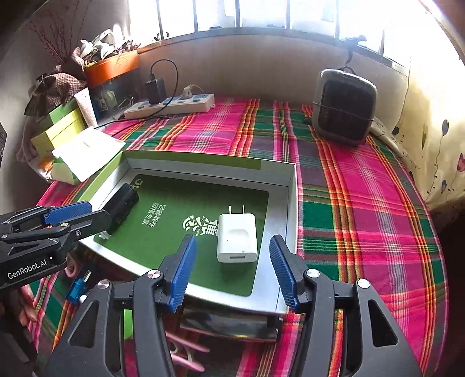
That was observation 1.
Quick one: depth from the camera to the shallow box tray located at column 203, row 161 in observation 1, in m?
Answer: Estimated at 0.211 m.
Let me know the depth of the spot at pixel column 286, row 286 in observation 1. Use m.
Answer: The spot at pixel column 286, row 286 in observation 1 sits about 0.078 m away.
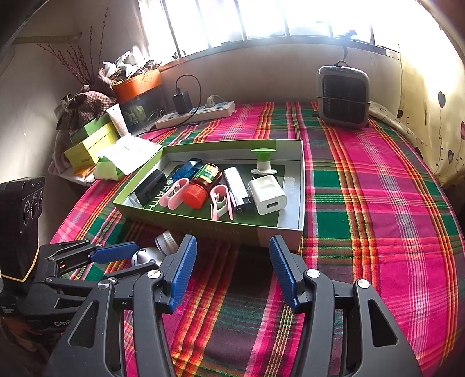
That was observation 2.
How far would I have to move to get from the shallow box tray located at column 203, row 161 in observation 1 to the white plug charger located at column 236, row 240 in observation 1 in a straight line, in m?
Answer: I'd say 0.110 m.
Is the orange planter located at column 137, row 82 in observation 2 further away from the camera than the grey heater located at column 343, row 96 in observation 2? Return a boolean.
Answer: True
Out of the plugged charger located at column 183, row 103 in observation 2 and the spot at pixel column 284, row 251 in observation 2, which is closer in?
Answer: The nearer one is the spot at pixel column 284, row 251 in observation 2.
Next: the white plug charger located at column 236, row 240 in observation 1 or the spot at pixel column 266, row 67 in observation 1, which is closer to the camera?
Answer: It's the white plug charger located at column 236, row 240 in observation 1.
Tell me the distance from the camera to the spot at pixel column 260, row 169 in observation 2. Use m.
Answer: Its depth is about 0.227 m.
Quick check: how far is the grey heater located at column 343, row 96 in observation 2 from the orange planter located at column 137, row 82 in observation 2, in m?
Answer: Just about 0.651 m.
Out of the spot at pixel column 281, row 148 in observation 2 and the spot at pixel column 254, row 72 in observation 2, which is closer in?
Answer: That would be the spot at pixel column 281, row 148 in observation 2.
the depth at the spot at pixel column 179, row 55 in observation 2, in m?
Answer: Estimated at 0.533 m.
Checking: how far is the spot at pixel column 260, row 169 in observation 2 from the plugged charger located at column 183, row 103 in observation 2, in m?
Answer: Straight line: 0.400 m.
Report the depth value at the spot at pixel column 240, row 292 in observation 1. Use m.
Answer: I'd estimate 0.132 m.
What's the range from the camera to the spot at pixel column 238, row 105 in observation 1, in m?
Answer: 0.413 m, roughly.
